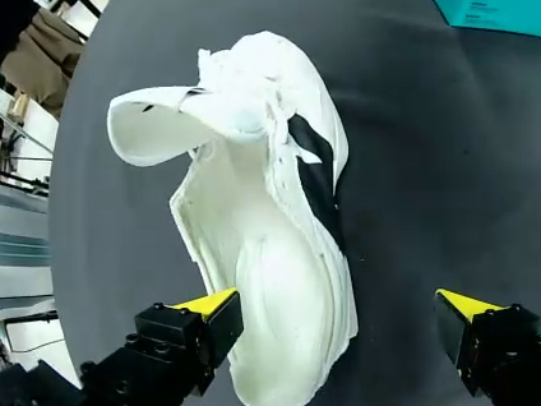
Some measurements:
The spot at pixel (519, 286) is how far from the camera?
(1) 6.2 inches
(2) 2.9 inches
(1) 6.2 inches
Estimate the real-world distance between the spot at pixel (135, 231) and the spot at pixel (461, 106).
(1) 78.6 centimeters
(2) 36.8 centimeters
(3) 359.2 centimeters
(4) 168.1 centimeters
(2) 36.8 centimeters
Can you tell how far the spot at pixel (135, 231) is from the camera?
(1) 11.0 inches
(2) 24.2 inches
(1) 11.0 inches
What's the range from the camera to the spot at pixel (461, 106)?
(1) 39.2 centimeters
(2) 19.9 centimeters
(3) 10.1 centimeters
(2) 19.9 centimeters
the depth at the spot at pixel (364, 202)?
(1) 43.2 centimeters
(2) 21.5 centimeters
(2) 21.5 centimeters
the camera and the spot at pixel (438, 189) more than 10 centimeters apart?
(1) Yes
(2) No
(1) Yes
